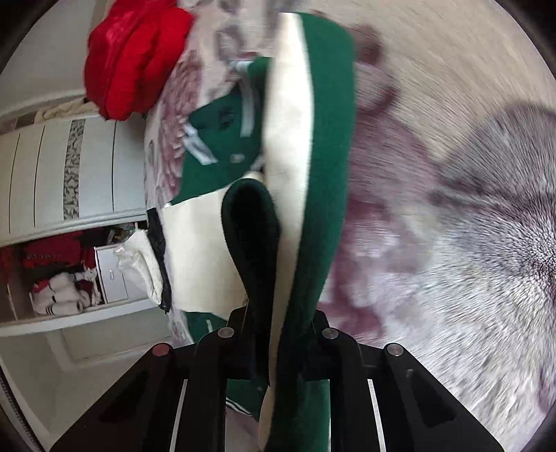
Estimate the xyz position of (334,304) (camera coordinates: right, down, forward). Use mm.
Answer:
(41, 50, 151)

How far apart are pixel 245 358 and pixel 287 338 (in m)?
0.021

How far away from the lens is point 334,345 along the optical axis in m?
0.069

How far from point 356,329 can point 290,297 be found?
0.087 m

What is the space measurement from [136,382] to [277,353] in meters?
0.057

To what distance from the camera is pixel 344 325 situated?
14.5 centimetres

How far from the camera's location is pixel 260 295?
0.085 metres

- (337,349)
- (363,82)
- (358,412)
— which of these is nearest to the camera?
(358,412)

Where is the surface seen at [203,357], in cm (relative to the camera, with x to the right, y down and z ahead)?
(-2.5, 4.0, 6.0)

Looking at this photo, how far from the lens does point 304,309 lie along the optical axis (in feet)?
0.268

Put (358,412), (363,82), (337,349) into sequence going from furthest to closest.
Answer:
(363,82) → (337,349) → (358,412)

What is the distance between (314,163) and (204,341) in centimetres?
8.2

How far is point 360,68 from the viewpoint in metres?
0.101

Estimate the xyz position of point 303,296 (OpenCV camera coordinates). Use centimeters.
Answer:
(1.0, 2.3, 8.2)

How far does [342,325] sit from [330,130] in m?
0.133

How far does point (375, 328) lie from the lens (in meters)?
0.125

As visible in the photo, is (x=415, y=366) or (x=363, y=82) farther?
(x=363, y=82)

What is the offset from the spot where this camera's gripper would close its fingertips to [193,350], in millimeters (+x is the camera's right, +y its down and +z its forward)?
(-34, 8, -59)

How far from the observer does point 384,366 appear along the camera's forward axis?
0.192ft

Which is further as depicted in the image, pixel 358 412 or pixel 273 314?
pixel 273 314

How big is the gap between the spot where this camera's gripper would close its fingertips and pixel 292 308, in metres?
0.048

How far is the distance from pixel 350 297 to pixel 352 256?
2.9 centimetres

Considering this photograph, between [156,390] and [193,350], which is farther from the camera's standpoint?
[193,350]

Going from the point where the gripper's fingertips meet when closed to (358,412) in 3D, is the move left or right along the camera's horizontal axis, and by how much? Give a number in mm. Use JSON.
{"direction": "right", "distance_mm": 19}

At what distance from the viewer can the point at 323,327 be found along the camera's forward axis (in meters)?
0.083

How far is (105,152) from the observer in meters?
1.229
